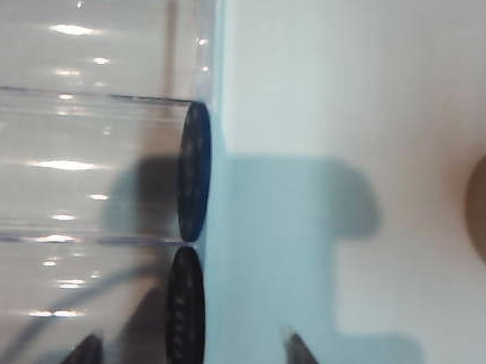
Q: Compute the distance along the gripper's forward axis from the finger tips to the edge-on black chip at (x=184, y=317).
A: about 2.3 cm
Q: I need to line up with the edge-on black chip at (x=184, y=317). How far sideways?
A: left by 0.6 cm
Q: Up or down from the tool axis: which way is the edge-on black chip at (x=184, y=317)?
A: down
